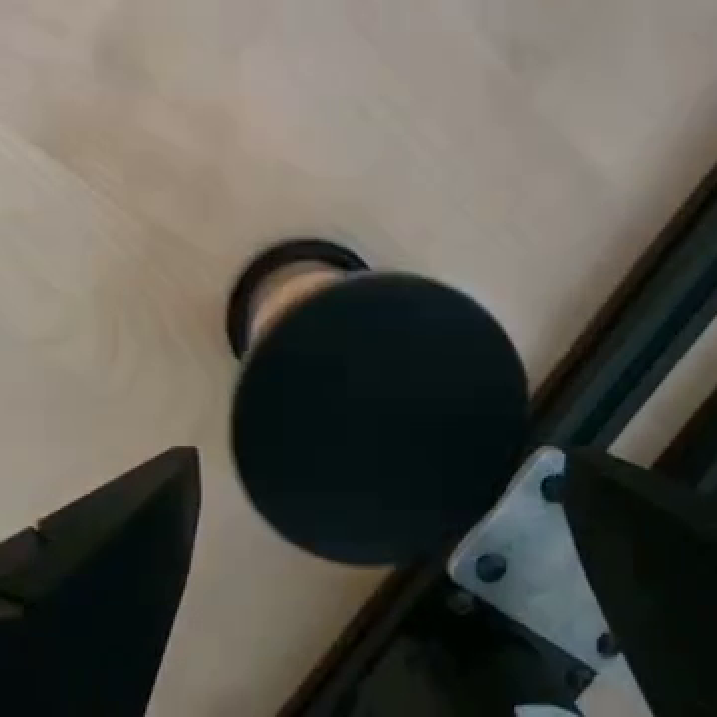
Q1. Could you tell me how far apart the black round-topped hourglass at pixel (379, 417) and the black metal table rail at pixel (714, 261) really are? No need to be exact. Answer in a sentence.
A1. Between the black round-topped hourglass and the black metal table rail, the distance is 14 cm.

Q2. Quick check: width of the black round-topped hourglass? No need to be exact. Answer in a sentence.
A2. The true width of the black round-topped hourglass is 5 cm.

